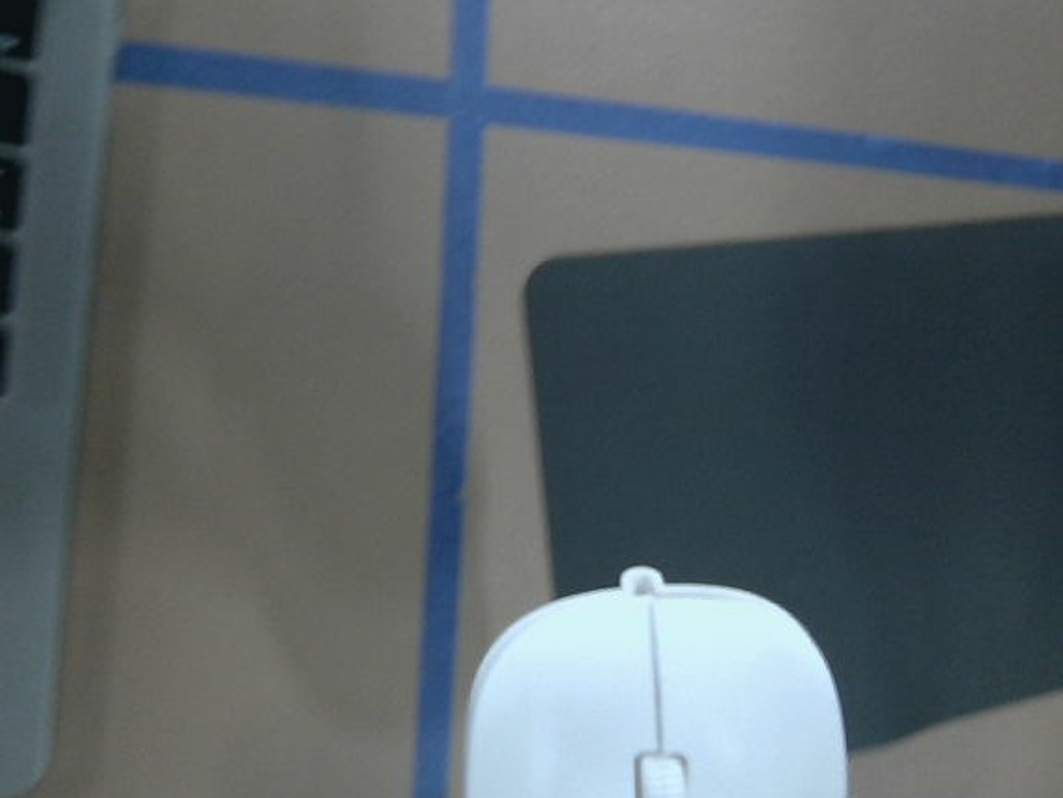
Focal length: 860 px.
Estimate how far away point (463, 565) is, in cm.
24.0
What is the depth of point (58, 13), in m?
0.19
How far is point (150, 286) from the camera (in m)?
0.21
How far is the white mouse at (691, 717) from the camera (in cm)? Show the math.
Real span ≈ 5.3 cm
Edge pixels: (469, 717), (839, 717)
Span in the image = 839 − 469 = 370 px
Distance from the camera = focal length × real span ÷ span in the image = 860 × 5.3 ÷ 370 = 12.3 cm
